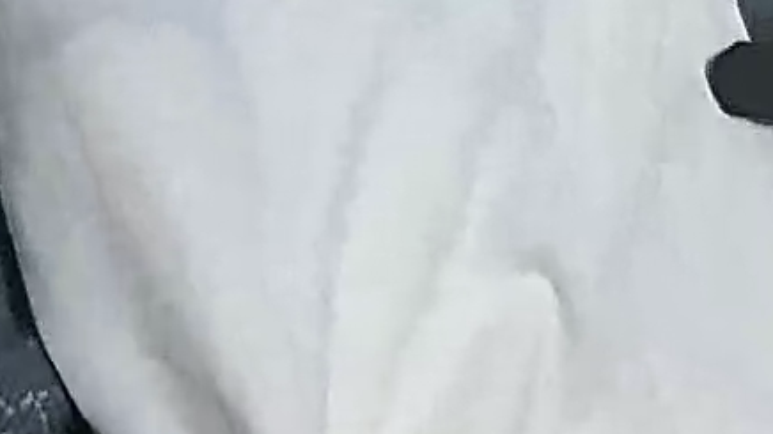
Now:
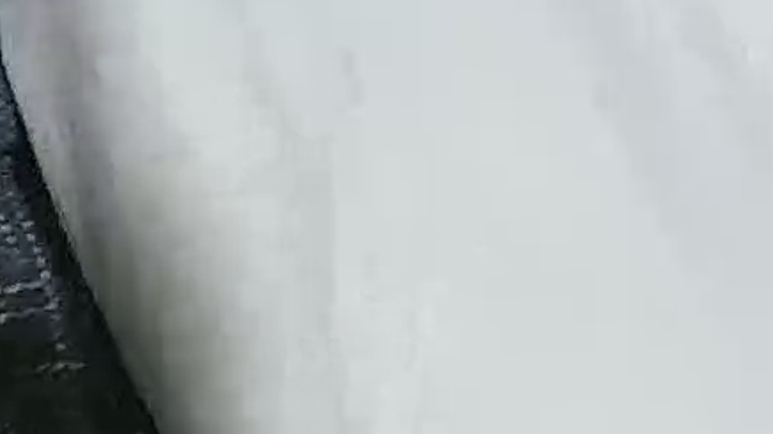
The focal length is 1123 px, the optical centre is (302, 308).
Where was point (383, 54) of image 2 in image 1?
[361, 250]
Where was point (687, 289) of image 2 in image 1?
[649, 387]
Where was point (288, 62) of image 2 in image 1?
[286, 284]
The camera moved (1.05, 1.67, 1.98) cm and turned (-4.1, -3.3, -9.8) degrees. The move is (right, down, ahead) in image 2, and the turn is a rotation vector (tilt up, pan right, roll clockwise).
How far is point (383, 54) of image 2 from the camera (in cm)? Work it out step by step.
Same point in image 1: (361, 250)
Lens distortion: small
Without the rotation = (361, 250) rotated by (4.1, 3.3, 9.8) degrees = (442, 185)
Parallax in y = 185 − 54 = 131 px
Pixels from centre = 185 − 308 = -123 px
Depth = (focal length × move down − pixels from centre × move ahead) / parallax = (1123 × 1.67 − (-123) × 1.98) / 131 = (1875.41 − (-243.54)) / 131 = 2118.95 / 131 = 16.2 cm
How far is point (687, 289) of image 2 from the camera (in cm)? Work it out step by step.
Same point in image 1: (649, 387)
Lens distortion: too large to triangulate
Depth ≈ 19.7 cm
